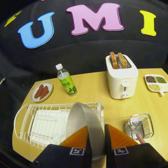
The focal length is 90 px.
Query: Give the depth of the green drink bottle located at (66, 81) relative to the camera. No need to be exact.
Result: approx. 16 in
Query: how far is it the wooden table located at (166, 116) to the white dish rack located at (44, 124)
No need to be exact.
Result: approx. 23 in
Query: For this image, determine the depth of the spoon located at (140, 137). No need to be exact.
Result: approx. 6 in
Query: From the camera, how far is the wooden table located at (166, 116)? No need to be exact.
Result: approx. 9 in
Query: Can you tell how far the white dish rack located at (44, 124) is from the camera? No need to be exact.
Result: approx. 14 in
